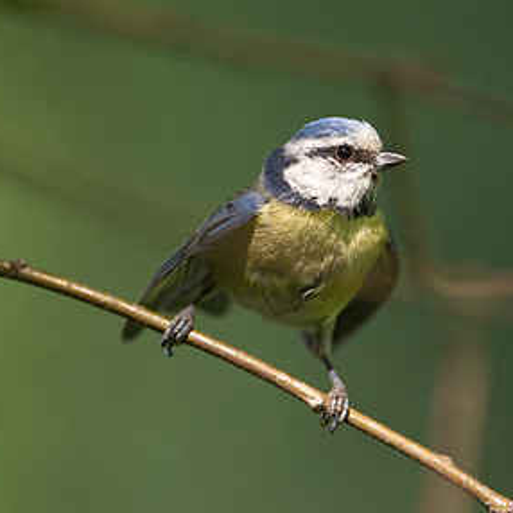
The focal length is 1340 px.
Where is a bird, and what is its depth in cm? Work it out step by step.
Location: (291, 250)
Opposite edges: (165, 354), (395, 153)
Size in pixels = √((395 − 165)² + (354 − 153)²) = 305 px
True size ≈ 6.6 cm
Depth = focal length × true size / size in pixels = 1340 × 6.6 / 305 = 29.0 cm
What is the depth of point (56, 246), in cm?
36.0
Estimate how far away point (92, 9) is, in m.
0.319
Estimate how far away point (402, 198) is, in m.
0.292
